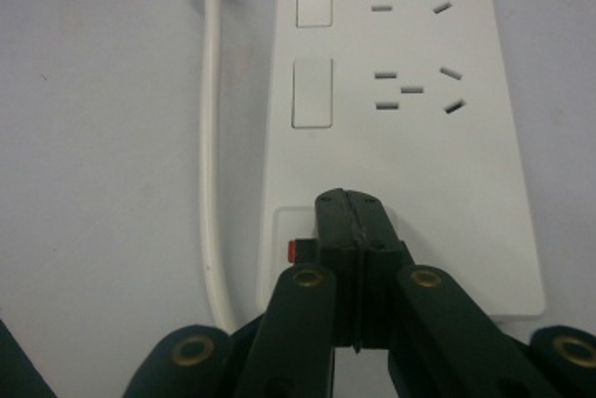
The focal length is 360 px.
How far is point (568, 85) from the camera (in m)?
0.15
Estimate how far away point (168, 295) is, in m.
0.13
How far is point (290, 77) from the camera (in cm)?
13.1
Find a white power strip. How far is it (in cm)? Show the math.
Position in the image: (392, 122)
Opposite edges: (265, 159), (520, 159)
Apparent span = 520 - 265 = 255 px
Actual span ≈ 8.3 cm
Distance from the camera = focal length * actual span / apparent span = 360 * 8.3 / 255 = 11.7 cm
